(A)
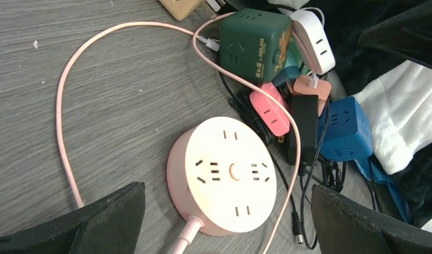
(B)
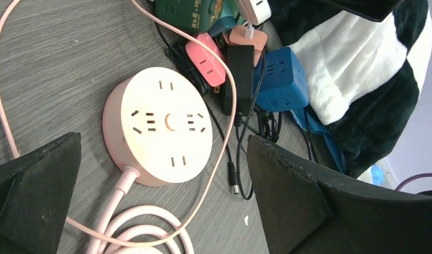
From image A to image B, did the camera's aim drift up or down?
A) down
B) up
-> A
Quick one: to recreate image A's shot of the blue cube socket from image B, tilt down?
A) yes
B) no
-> B
